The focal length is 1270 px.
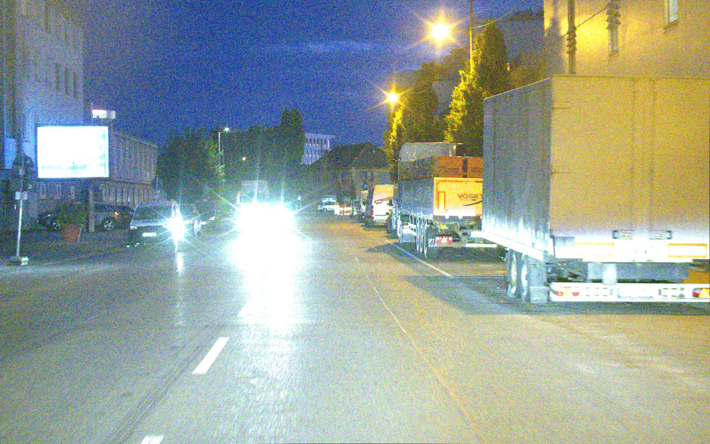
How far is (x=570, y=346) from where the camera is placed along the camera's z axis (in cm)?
1338

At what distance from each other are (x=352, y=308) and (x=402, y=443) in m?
10.5

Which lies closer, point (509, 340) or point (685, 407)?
point (685, 407)

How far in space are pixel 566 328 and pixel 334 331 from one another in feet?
9.56

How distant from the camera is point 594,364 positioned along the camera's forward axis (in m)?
11.8

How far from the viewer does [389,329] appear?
1503 centimetres

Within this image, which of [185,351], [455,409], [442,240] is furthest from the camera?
[442,240]

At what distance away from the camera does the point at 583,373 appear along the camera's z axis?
11.4 metres

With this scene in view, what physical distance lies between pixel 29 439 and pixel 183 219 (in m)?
42.2

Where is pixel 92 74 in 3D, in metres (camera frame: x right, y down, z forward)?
(-16.35, -8.89, 79.65)

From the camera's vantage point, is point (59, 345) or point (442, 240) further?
point (442, 240)

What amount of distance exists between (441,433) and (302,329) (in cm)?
686

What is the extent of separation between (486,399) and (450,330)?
17.6 feet

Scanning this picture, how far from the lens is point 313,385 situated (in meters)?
10.4

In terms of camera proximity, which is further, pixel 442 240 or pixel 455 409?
pixel 442 240

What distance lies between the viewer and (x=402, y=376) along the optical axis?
11.0m

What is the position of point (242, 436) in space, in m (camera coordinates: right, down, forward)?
(-0.71, 1.41, 8.18)

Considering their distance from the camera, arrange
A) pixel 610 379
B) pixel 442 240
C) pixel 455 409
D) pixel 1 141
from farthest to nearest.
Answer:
1. pixel 1 141
2. pixel 442 240
3. pixel 610 379
4. pixel 455 409

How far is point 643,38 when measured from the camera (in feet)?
126

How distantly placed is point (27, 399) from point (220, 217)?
215 feet

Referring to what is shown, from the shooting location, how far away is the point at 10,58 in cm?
6011

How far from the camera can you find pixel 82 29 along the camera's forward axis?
76440 millimetres

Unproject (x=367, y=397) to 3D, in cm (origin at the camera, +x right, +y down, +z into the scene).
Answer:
(11, 138, 973)
